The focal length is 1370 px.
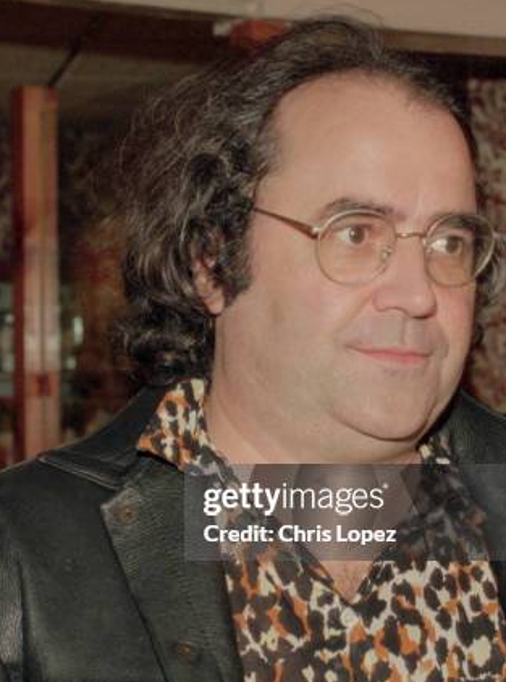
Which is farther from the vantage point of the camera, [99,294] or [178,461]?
[99,294]

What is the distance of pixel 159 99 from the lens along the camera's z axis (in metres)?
1.38

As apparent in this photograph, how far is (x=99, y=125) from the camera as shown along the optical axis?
20.3ft

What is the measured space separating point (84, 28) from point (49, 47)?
0.31 m

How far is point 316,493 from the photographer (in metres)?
1.10

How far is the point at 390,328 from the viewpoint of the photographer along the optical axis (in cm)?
101

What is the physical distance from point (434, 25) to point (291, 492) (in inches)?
83.1

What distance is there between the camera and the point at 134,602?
1.04m

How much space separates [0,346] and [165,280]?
4.94 m

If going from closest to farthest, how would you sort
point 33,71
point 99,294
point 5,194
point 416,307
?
point 416,307 → point 99,294 → point 33,71 → point 5,194

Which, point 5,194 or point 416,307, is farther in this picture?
point 5,194

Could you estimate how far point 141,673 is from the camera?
1.01m

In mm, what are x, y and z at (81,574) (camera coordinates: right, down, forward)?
(-132, 179, 1050)

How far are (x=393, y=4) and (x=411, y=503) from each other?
203cm

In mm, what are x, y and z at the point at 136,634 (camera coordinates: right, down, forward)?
(-87, 220, 1026)

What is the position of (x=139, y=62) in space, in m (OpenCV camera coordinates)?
(-0.39, -0.95, 4.68)

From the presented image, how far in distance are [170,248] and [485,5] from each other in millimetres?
2008

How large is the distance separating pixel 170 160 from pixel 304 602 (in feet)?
1.50

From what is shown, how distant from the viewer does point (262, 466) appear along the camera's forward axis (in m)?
1.11

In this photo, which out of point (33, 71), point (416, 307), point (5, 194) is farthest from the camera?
point (5, 194)

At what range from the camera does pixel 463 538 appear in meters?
1.13

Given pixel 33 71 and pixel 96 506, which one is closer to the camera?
pixel 96 506

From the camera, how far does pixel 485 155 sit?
12.3 feet
